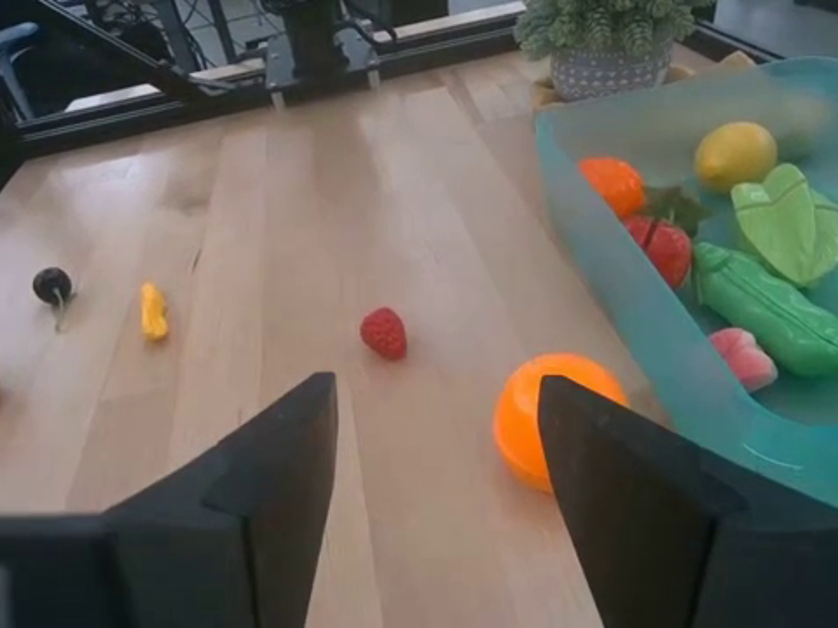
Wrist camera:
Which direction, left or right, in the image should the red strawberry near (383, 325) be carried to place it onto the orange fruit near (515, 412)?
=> Right
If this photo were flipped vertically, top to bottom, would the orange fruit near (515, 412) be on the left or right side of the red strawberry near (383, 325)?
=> Right
